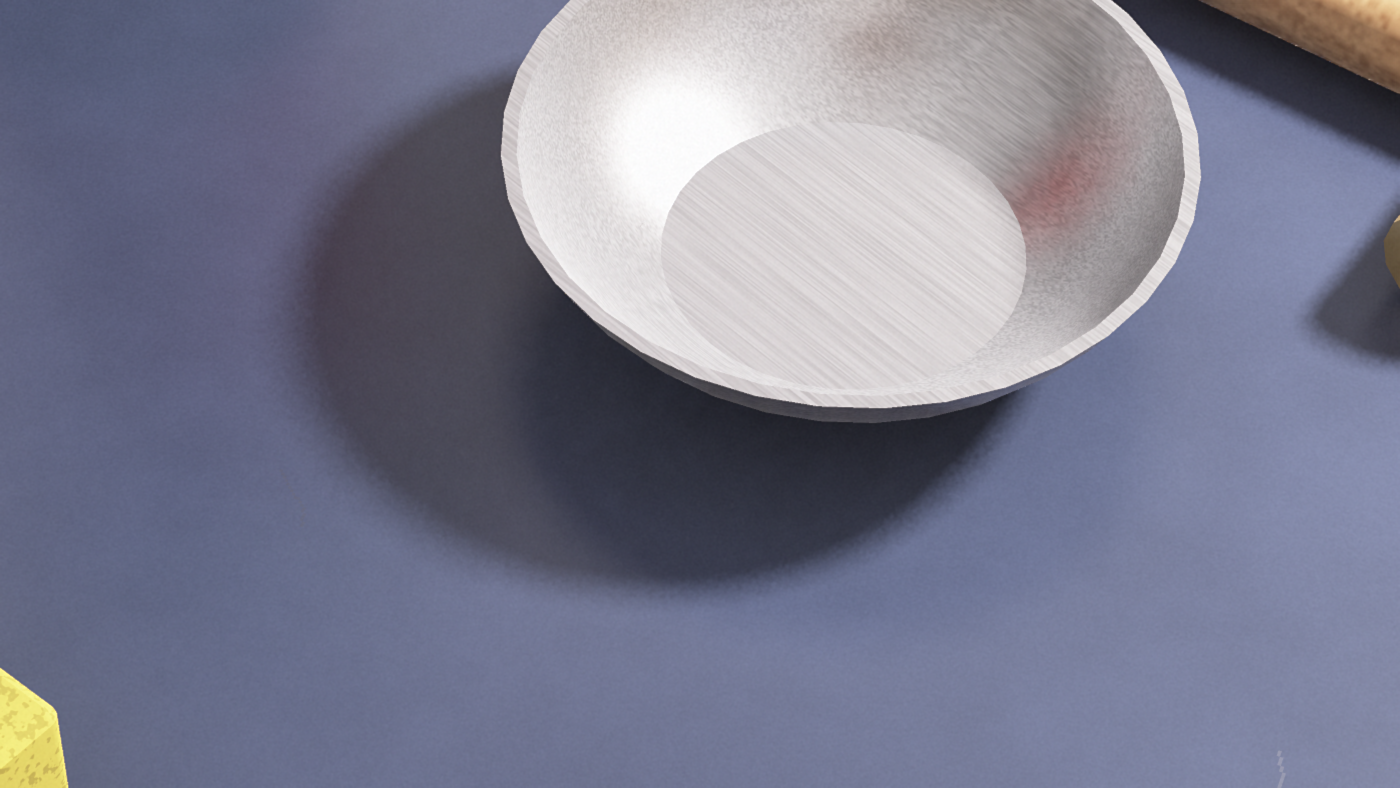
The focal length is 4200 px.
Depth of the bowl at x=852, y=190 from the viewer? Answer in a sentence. Relative to the camera, the bowl at x=852, y=190 sits at a depth of 84.0 cm.
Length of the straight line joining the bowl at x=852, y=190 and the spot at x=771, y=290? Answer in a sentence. In the real scene, the bowl at x=852, y=190 and the spot at x=771, y=290 are separated by 3.2 cm, point to point.
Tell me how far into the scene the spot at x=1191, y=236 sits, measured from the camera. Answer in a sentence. Along the camera's viewing axis, the spot at x=1191, y=236 is 83.9 cm out.
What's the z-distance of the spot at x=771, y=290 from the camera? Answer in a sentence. From the lens, the spot at x=771, y=290 is about 82.2 cm away.
